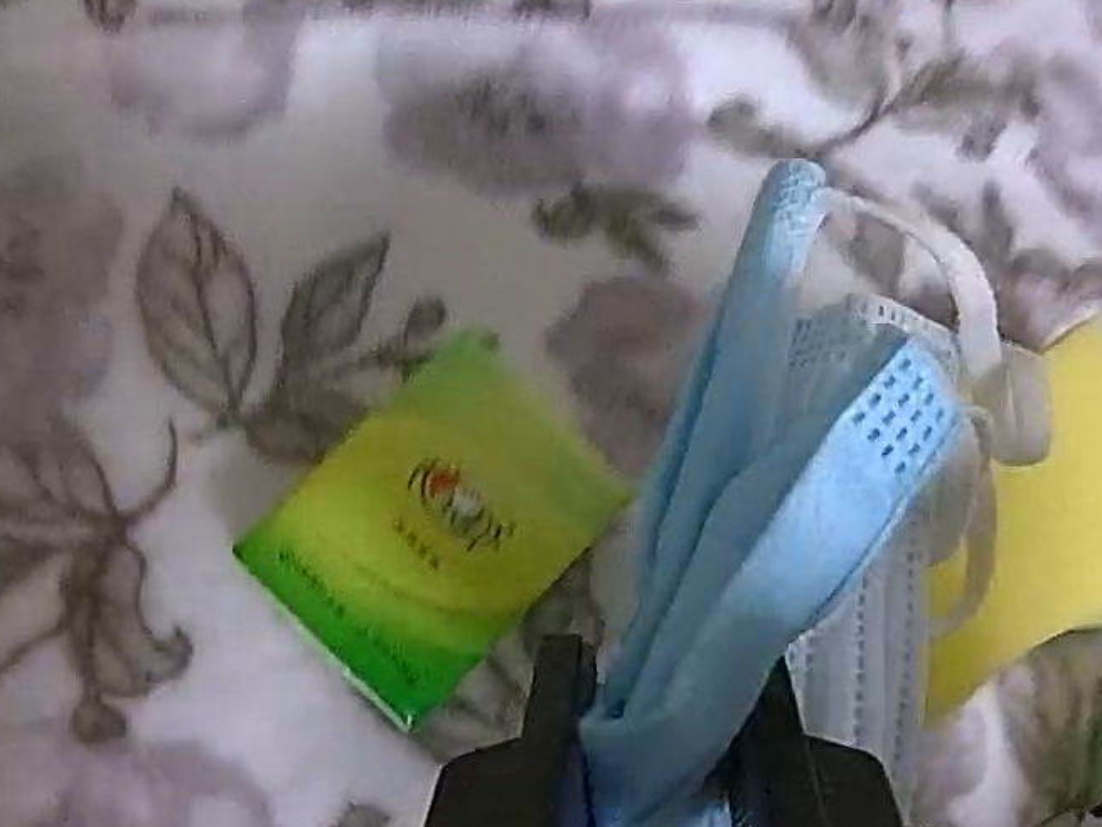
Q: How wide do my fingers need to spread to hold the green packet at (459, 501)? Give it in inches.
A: 2.4 in
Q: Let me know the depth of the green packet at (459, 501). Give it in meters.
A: 0.186 m
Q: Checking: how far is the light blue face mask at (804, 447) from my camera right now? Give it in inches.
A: 4.1 in
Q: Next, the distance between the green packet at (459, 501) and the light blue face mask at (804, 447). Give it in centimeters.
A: 9.7 cm
